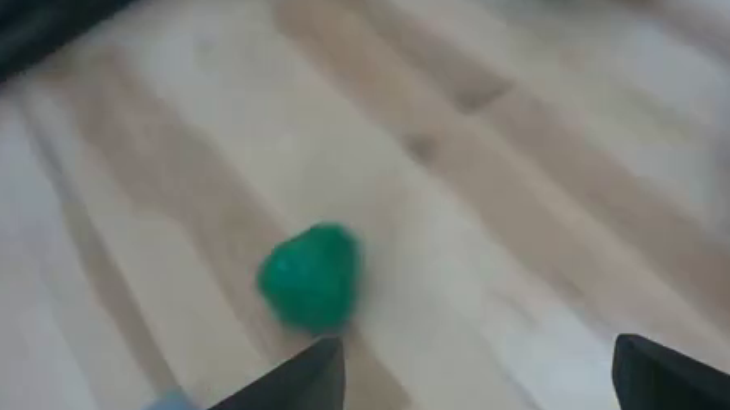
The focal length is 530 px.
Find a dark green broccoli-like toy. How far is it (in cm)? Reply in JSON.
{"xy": [309, 268], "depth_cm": 24.9}
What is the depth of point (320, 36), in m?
0.382
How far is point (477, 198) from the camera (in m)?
0.301
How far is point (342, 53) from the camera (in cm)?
37.1
